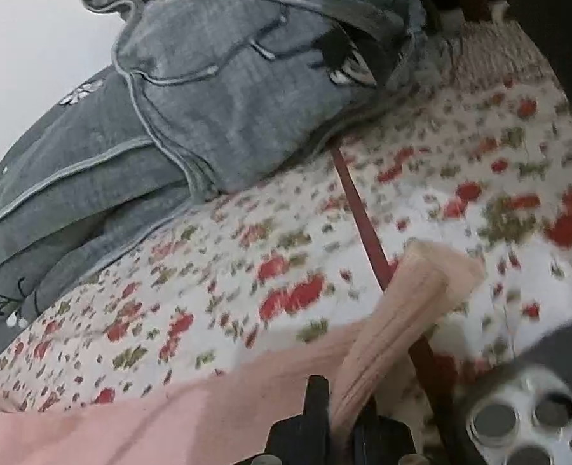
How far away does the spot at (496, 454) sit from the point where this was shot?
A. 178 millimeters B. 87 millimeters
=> B. 87 millimeters
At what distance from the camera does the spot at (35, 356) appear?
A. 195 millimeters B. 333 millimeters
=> B. 333 millimeters
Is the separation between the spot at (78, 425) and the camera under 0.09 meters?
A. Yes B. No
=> B. No
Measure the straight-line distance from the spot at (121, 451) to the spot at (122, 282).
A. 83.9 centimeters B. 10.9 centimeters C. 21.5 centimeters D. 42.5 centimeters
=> C. 21.5 centimeters
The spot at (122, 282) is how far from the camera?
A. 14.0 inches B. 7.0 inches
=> A. 14.0 inches
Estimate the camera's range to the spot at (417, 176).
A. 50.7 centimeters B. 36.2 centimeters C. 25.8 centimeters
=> C. 25.8 centimeters
